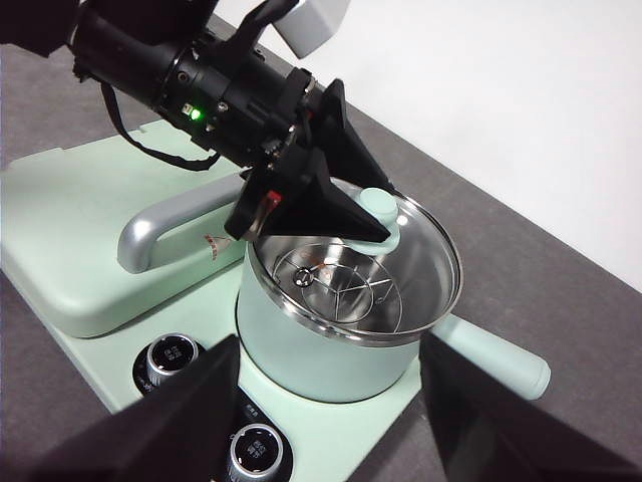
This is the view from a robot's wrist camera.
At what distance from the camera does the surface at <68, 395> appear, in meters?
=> It's roughly 0.343 meters from the lens.
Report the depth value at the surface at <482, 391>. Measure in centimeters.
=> Approximately 8.8 centimeters.
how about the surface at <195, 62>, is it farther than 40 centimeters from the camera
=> No
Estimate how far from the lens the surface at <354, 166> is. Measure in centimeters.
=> 31.7 centimeters or so.
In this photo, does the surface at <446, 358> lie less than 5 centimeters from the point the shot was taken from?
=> No
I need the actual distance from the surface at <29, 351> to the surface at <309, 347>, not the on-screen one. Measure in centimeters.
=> They're about 23.6 centimeters apart.
